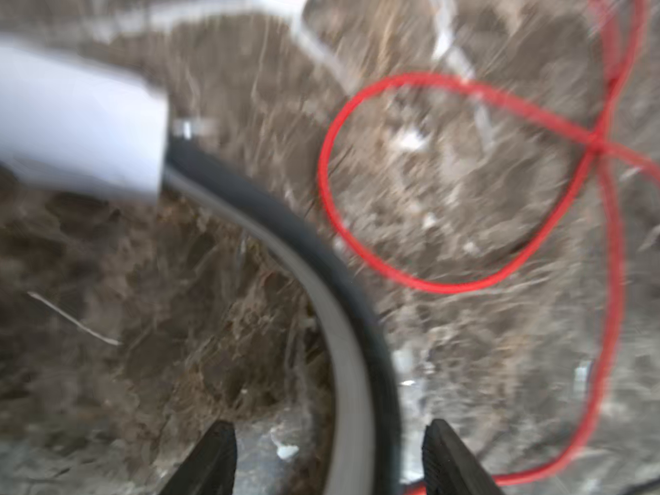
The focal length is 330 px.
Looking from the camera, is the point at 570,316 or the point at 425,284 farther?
the point at 570,316

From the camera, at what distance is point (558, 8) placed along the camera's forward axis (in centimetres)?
16.0

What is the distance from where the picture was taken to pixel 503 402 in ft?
0.460

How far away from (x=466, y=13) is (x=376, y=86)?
5.8cm

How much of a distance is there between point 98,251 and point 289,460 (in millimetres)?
89

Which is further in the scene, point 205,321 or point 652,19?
point 652,19

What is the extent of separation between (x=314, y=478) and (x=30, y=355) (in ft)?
0.314

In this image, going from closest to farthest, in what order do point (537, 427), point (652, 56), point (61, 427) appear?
point (61, 427), point (537, 427), point (652, 56)

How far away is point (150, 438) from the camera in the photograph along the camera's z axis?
0.339 ft

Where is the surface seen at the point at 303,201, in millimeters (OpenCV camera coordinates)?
(-10, -15, 121)

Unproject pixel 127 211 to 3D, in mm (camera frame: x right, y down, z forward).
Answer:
(-64, -10, 105)

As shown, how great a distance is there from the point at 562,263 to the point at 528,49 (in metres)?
0.092

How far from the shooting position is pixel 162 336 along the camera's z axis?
106 mm

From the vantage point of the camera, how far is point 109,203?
103mm

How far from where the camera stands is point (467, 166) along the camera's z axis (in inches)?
5.56

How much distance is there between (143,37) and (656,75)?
0.242 m

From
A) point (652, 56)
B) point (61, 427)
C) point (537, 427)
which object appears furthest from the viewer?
point (652, 56)

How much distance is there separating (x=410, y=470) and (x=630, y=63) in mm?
212

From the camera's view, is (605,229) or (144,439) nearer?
(144,439)

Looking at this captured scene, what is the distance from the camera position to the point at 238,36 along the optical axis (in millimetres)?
117

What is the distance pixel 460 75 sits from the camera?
0.467 feet

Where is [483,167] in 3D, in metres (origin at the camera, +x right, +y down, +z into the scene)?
(0.065, -0.032, 0.143)

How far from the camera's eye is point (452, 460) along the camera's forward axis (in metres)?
0.076
